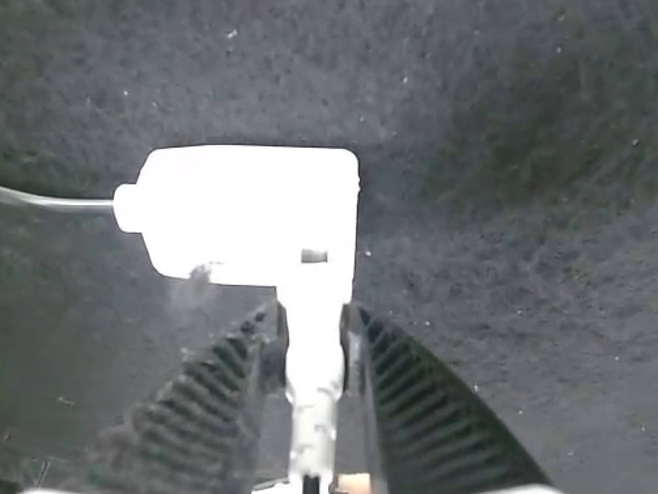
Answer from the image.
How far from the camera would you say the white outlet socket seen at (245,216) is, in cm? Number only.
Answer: 13.2
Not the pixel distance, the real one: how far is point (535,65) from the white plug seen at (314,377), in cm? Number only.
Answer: 7.6
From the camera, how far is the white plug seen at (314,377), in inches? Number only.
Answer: 4.7
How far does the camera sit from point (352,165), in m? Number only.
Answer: 0.132
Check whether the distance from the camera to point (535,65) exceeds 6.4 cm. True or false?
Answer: true
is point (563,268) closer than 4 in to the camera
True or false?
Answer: false
